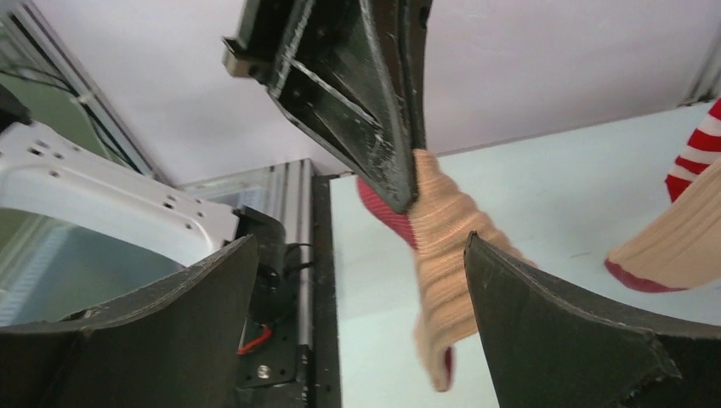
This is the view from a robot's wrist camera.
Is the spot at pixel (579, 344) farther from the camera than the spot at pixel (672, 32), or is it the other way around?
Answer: the spot at pixel (672, 32)
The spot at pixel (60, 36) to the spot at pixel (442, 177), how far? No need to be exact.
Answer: around 62 cm
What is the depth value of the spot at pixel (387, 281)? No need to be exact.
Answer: around 48 cm
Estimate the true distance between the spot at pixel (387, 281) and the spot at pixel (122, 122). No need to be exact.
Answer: around 51 cm
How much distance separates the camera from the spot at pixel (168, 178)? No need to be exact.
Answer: around 70 cm
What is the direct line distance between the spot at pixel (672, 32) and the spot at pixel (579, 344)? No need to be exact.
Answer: around 76 cm
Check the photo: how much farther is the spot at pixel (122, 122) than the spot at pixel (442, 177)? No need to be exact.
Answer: around 45 cm
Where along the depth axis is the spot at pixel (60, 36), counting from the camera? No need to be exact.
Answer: around 51 cm
